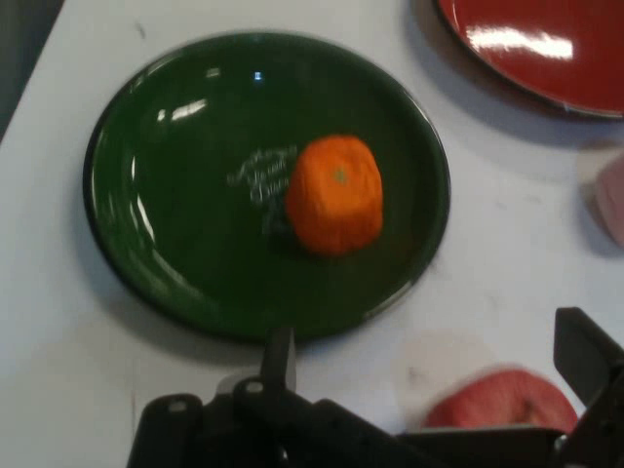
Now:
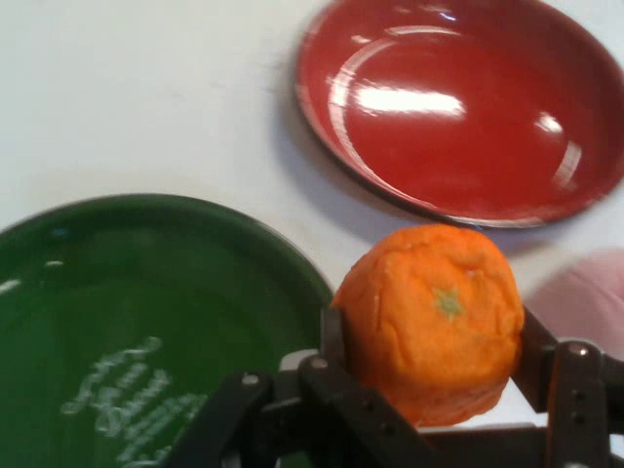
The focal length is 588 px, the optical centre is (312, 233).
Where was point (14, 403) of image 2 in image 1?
[195, 168]
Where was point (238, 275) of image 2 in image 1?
[364, 111]
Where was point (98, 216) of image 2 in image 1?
[266, 49]
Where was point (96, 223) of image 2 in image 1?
[263, 54]
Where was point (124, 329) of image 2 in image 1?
[274, 135]
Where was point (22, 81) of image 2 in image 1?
out of view
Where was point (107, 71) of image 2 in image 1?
out of view
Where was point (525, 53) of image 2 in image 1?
out of view
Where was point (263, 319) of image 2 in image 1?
[379, 145]
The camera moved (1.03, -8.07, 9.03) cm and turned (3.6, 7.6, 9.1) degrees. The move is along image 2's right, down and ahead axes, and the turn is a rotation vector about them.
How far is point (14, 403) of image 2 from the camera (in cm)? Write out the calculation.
Match in image 1: (195, 168)
Lens distortion: small
Without the rotation = (195, 168) rotated by (-3.6, -7.6, -9.1) degrees = (106, 230)
Parallax in y = 230 − 403 = -173 px
Pixels from centre = 230 − 233 = -3 px
Depth = (focal length × move down − pixels from centre × move ahead) / parallax = (588 × (-8.07) − (-3) × 9.03) / (-173) = (-4745.16 − (-27.09)) / (-173) = -4718.07 / (-173) = 27.3 cm
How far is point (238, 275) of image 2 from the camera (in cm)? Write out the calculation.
Match in image 1: (364, 111)
Lens distortion: small
Without the rotation = (364, 111) rotated by (-3.6, -7.6, -9.1) degrees = (269, 149)
Parallax in y = 149 − 275 = -126 px
Pixels from centre = 149 − 233 = -84 px
Depth = (focal length × move down − pixels from centre × move ahead) / parallax = (588 × (-8.07) − (-84) × 9.03) / (-126) = (-4745.16 − (-758.52)) / (-126) = -3986.64 / (-126) = 31.6 cm
